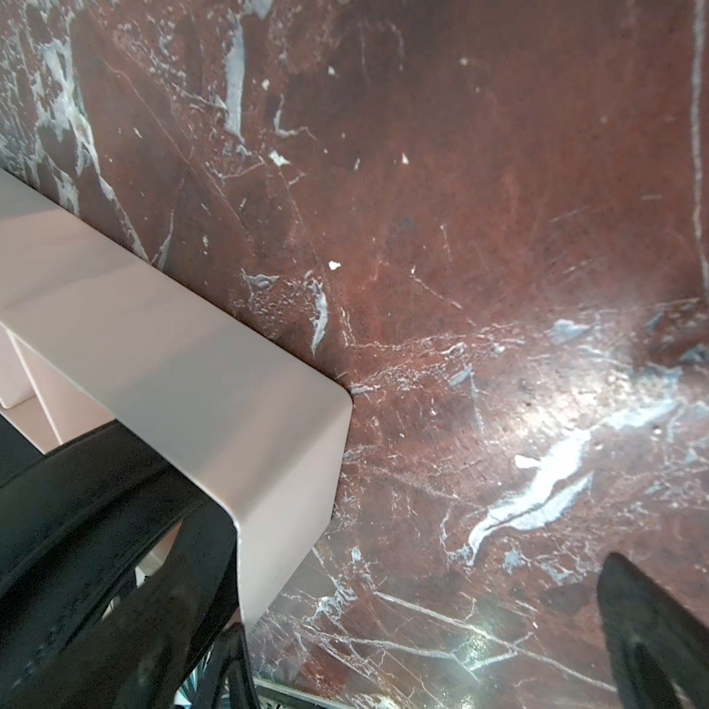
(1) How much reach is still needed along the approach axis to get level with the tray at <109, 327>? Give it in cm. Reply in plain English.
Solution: The approach depth from the fingertips to the tray at <109, 327> is about 10.0 cm.
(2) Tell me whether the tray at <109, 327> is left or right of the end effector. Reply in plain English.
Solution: The tray at <109, 327> lies to the gripper's left.
